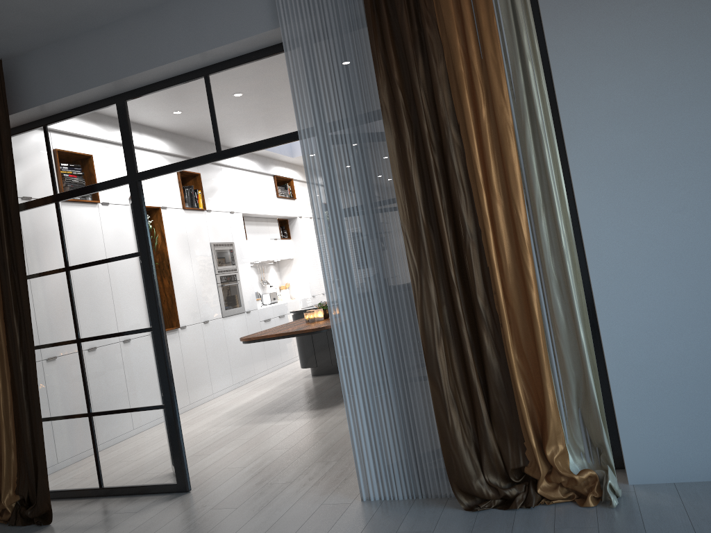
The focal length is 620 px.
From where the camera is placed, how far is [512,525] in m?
2.77

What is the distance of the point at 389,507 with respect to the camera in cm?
322

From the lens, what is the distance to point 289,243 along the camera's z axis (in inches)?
431

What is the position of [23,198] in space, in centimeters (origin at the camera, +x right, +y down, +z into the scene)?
(-241, -37, 447)

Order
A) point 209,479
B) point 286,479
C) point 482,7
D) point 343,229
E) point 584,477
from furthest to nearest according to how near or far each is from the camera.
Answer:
1. point 209,479
2. point 286,479
3. point 343,229
4. point 482,7
5. point 584,477

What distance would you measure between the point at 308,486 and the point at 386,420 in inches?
32.5

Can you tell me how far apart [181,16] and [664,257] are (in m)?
3.03

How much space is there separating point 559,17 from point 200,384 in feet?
19.4

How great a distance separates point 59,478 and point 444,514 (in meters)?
2.95

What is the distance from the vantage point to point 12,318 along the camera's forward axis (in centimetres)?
403

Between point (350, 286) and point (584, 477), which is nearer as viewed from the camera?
point (584, 477)

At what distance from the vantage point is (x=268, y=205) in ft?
32.6

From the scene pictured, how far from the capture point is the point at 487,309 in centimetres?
308

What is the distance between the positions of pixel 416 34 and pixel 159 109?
6.07 feet

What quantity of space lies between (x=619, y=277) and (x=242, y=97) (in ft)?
7.99

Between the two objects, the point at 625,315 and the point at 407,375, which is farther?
the point at 407,375

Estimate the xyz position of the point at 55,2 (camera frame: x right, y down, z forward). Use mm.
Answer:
(-1733, -1435, 3560)

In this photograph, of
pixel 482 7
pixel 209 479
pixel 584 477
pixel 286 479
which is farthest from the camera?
pixel 209 479

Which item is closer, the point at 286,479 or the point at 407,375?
the point at 407,375

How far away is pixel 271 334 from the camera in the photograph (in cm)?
595

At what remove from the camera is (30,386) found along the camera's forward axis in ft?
13.3

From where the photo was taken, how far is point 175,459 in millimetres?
4082

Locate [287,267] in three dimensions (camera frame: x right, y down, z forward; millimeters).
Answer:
(-1229, 308, 11061)
